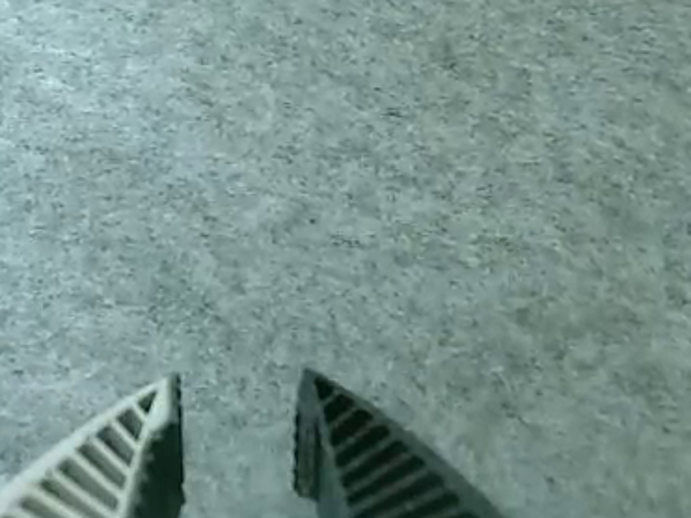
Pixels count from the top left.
The depth of the spot at pixel (x=285, y=170) is 25 cm.
Measured from the camera, the spot at pixel (x=472, y=159) is 27 cm away.
The depth offset of the spot at pixel (x=444, y=8) relative to the spot at pixel (x=343, y=140) is 6 cm.
The spot at pixel (x=168, y=263) is at a depth of 22 cm.
